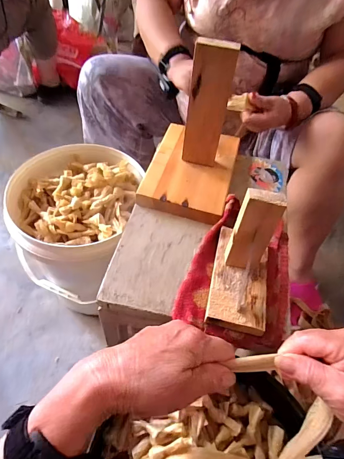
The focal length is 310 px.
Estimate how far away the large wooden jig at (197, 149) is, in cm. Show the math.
Edges: (223, 42), (176, 215)
Physical span ≈ 27.4 cm
Span in pixels = √((223 − 176)² + (215 − 42)²) = 179 px
Distance = focal length × physical span ÷ span in pixels = 310 × 27.4 ÷ 179 = 47.5 cm
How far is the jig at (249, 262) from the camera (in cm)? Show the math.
Edges: (258, 189), (234, 331)
Physical span ≈ 17.3 cm
Span in pixels = √((258 − 234)² + (331 − 189)²) = 144 px
Distance = focal length × physical span ÷ span in pixels = 310 × 17.3 ÷ 144 = 37.2 cm
